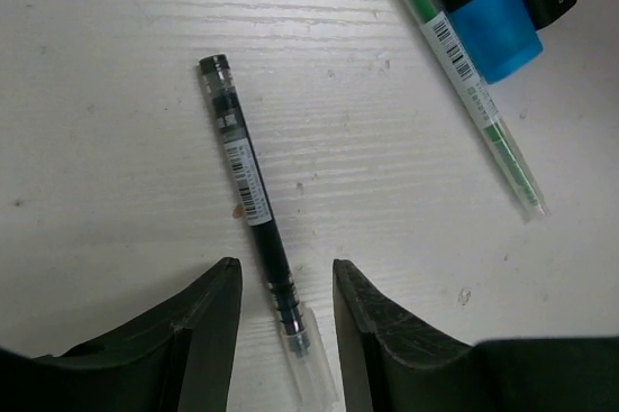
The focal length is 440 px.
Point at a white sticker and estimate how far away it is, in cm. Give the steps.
Location: (256, 207)
Edge pixels: (236, 140), (261, 224)
Size in pixels = √((261 - 236)² + (224 - 140)²) = 88 px
Actual size ≈ 3.0 cm
Depth = focal length · actual size / size in pixels = 440 · 3.0 / 88 = 15.0 cm
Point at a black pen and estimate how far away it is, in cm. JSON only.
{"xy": [303, 348], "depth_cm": 17.5}
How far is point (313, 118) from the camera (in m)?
0.162
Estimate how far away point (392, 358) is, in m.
0.064
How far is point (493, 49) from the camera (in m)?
0.166
